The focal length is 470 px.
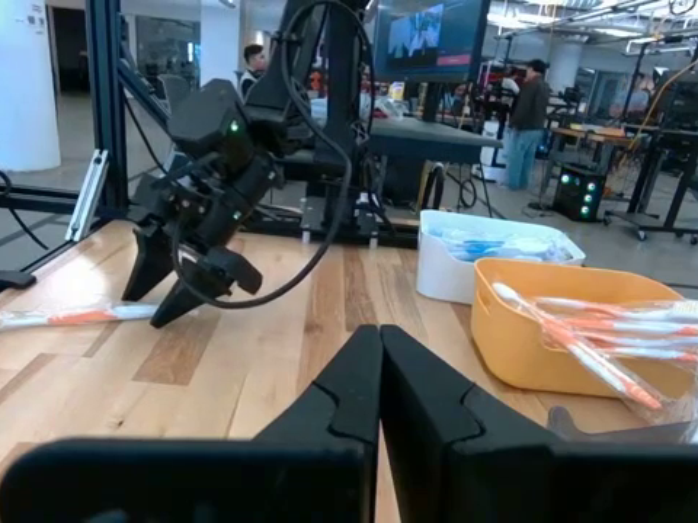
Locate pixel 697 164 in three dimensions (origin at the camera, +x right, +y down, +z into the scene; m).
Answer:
(2.863, -0.796, 3.923)

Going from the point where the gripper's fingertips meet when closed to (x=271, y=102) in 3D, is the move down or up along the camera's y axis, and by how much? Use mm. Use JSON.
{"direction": "up", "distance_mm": 186}

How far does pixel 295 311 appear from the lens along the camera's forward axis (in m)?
0.521

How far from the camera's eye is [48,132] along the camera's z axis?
356.6 cm

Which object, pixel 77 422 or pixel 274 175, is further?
pixel 274 175

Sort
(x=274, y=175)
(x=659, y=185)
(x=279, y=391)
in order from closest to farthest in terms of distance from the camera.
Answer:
(x=279, y=391) → (x=274, y=175) → (x=659, y=185)

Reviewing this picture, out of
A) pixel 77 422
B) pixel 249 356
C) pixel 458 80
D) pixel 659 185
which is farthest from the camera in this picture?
pixel 659 185

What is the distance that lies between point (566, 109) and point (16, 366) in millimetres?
4861

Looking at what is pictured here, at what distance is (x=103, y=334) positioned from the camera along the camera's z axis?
43.0cm

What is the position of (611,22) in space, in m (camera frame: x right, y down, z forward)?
(2.281, -2.083, 4.137)

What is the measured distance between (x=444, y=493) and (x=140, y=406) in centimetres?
34.2

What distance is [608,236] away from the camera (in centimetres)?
405.7

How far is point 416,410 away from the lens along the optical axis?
0.072 metres

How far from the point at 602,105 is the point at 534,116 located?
2.177ft

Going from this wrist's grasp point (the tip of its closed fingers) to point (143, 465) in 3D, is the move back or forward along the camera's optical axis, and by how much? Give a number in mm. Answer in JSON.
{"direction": "back", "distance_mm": 75}

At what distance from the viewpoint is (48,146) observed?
3.588 m

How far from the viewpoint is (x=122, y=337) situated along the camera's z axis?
42.9cm

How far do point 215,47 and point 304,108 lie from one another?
4.078 meters

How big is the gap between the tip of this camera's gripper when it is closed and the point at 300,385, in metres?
0.305

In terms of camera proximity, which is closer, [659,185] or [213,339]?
[213,339]

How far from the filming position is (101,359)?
0.394 m

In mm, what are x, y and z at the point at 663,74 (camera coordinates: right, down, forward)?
(2512, -1493, 3805)

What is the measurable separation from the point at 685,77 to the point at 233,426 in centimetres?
458.2

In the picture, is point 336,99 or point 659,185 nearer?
point 336,99

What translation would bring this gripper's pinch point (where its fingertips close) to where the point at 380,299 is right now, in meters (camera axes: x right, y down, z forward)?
(0.030, 0.028, 0.468)

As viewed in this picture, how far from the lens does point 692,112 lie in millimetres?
3702

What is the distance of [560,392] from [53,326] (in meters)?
0.475
